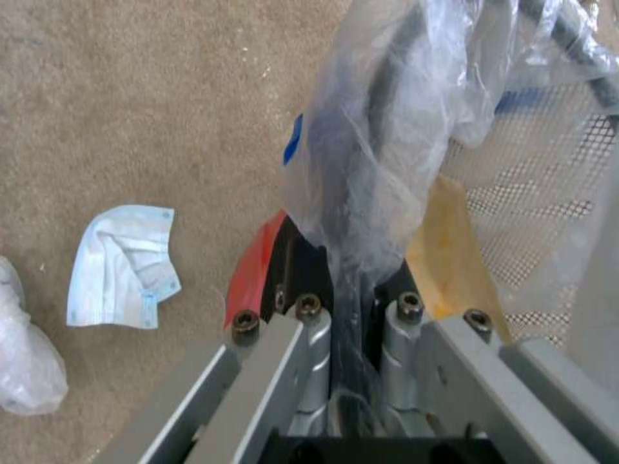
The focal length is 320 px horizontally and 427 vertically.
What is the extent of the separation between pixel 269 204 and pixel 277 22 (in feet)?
0.735

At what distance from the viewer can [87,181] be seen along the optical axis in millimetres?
375

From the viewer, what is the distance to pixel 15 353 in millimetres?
293

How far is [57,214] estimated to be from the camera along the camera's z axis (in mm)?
359

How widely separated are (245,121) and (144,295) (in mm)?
224

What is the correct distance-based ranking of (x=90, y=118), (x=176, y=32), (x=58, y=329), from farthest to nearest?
(x=176, y=32) > (x=90, y=118) > (x=58, y=329)

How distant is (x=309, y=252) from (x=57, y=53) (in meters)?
0.434

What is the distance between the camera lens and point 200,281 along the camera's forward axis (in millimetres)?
412

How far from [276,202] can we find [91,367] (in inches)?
10.71

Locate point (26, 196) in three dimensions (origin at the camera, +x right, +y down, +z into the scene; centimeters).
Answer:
(-31.7, -3.0, 35.0)

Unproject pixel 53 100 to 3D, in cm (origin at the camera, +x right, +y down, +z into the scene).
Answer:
(-30.3, -11.7, 37.0)

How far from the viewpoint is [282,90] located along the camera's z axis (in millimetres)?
492

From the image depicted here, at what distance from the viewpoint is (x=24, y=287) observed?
0.340 metres

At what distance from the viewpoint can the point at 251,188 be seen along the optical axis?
1.489ft

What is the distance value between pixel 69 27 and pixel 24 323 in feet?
0.883

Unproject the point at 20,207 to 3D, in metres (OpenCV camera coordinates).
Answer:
(-0.321, -0.021, 0.347)

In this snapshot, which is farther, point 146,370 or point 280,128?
point 280,128

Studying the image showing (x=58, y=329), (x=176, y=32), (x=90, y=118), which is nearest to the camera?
(x=58, y=329)

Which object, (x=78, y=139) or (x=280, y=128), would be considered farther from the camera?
(x=280, y=128)

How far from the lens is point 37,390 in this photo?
298 mm

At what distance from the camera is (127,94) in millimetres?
402

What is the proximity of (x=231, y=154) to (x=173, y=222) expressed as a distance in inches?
4.17
